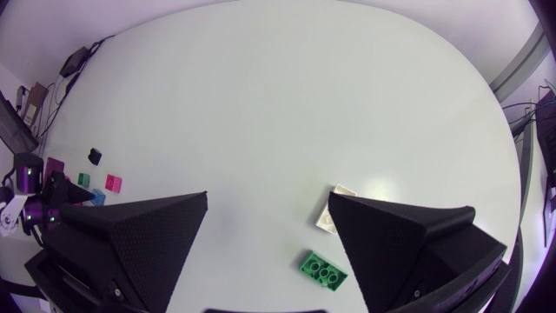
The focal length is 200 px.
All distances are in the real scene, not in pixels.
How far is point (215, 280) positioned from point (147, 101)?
0.39 m

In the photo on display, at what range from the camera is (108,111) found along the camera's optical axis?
0.39m

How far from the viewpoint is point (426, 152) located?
0.27 m

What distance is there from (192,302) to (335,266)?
0.24m

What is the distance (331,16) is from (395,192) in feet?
1.38

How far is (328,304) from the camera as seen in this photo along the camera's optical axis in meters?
0.21

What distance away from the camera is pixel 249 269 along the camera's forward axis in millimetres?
248

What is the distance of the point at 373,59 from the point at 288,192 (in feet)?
1.04

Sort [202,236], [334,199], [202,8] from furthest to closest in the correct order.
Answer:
[202,8], [202,236], [334,199]

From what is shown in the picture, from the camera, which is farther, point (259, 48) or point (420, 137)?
point (259, 48)

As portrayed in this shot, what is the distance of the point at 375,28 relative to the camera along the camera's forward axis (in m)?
0.38

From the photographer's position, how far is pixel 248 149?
1.014 feet

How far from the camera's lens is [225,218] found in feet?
0.91

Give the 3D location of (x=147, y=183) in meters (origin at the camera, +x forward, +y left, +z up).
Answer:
(0.309, 0.227, -0.069)

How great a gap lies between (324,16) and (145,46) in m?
0.52

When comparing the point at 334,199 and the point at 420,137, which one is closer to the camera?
the point at 334,199

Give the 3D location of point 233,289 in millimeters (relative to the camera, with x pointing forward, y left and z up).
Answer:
(238, 57, -217)

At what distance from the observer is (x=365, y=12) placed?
0.40 meters

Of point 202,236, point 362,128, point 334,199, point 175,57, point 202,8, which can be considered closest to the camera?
point 334,199

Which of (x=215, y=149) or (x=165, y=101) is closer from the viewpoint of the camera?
(x=215, y=149)

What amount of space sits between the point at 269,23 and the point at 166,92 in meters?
0.29

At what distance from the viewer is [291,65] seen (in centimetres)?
35.5

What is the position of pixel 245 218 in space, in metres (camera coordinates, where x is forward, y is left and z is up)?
(0.274, 0.037, -0.105)
